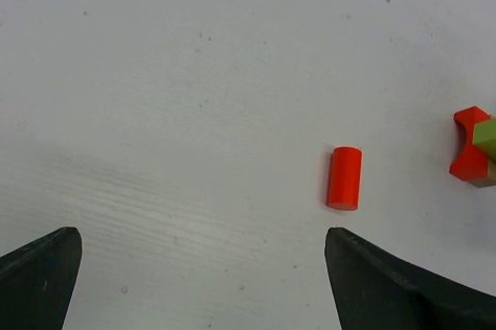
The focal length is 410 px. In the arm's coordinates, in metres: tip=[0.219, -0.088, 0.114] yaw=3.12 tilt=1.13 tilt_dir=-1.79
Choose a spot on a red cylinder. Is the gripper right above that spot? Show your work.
Red cylinder: at (345, 160)
Spot straight below the gripper: (126, 273)
Offset right in the image ≈ 0.174 m
Offset up in the image ≈ 0.096 m
Image right, in the arm's axes = (cos(yaw), sin(yaw)) = (cos(3.12), sin(3.12)) = (-1.000, 0.022)
Image up, in the arm's axes = (-sin(yaw), cos(yaw)) = (-0.022, -1.000)
Move = offset right · image right + offset up · image up = 0.174 · (-1.000, 0.022) + 0.096 · (-0.022, -1.000) = (-0.176, -0.092) m
Target = tip + move = (0.219, -0.088) + (-0.176, -0.092) = (0.043, -0.180) m
Distance to move = √((-0.176)² + (-0.092)²) = 0.199 m
Lined up (within 0.02 m)? 0.199 ≥ 0.02, so no
